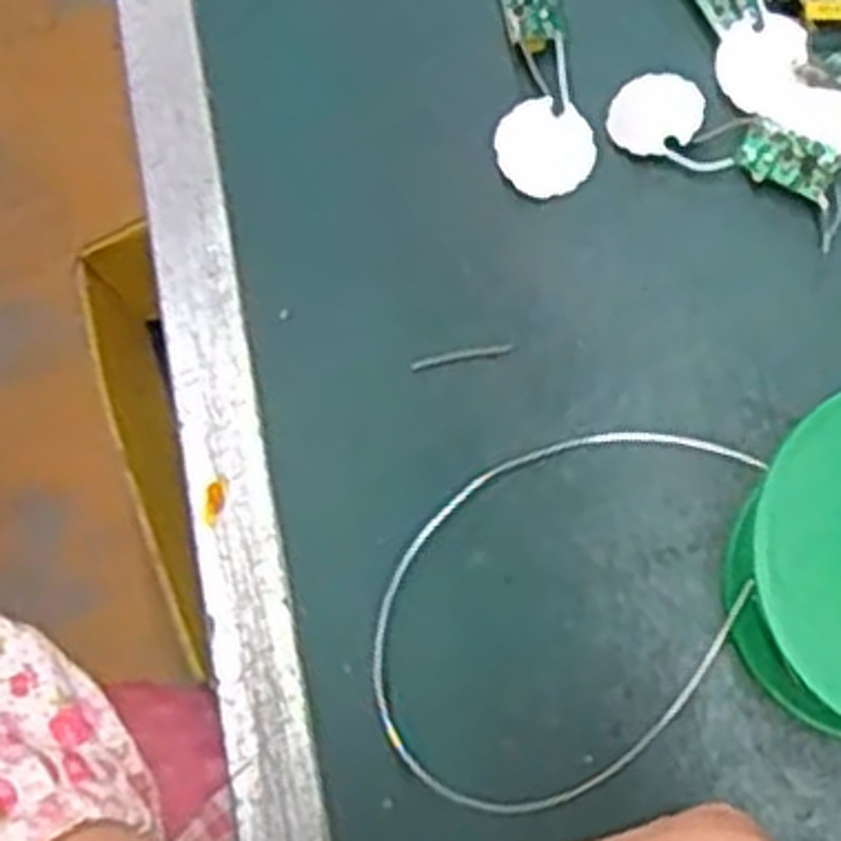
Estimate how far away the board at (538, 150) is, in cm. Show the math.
Opposite edges: (545, 97), (545, 203)
Real size ≈ 2.7 cm
Size in pixels = 203 - 97 = 106 px
Focal length ≈ 1400 px
Depth = focal length × real size / size in pixels = 1400 × 2.7 / 106 = 35.7 cm
